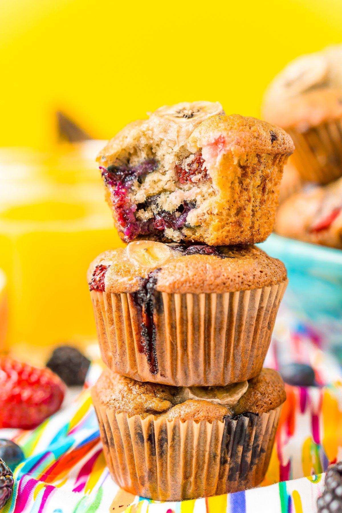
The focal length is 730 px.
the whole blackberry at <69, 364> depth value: 36 centimeters.
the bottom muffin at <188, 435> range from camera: 25 centimeters.
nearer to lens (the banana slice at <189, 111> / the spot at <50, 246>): The banana slice at <189, 111>.
